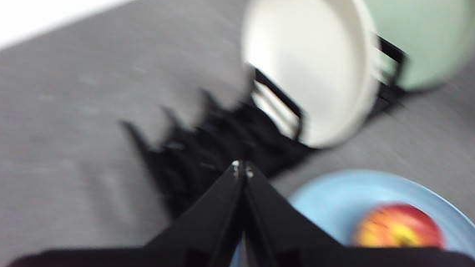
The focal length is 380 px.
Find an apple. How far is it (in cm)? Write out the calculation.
Location: (392, 224)
Endpoints: (358, 224), (437, 225)
Span in pixels = sqrt((437 - 358)**2 + (225 - 224)**2) = 79 px
Physical span ~ 6.9 cm
Distance from the camera = focal length * physical span / span in pixels = 380 * 6.9 / 79 = 33.2 cm
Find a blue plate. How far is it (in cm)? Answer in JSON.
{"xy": [333, 201], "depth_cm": 40.0}
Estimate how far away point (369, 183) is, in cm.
41.0
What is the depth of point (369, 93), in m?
0.366
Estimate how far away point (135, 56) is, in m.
0.643
